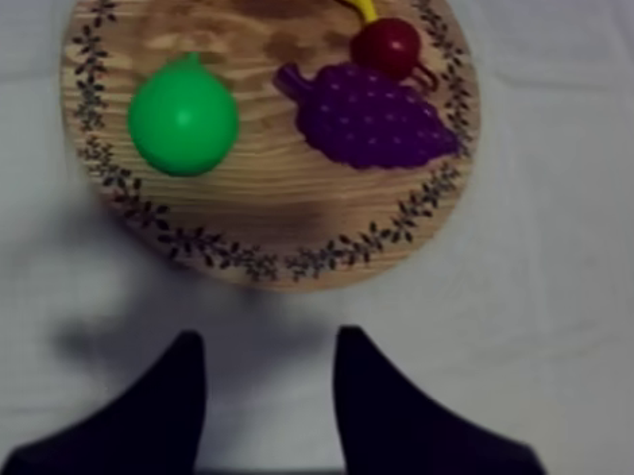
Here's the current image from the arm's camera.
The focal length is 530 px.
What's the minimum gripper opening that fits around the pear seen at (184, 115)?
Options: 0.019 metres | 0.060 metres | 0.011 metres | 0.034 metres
0.060 metres
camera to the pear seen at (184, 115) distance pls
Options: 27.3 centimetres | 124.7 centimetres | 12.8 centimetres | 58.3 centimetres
27.3 centimetres
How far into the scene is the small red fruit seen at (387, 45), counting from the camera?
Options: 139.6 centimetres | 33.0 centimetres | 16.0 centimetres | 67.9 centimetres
33.0 centimetres
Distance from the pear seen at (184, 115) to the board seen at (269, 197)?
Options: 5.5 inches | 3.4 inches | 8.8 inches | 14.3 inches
3.4 inches
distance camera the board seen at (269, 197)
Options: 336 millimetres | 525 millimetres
336 millimetres
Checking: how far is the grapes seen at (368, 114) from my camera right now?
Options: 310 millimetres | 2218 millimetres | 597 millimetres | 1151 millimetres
310 millimetres
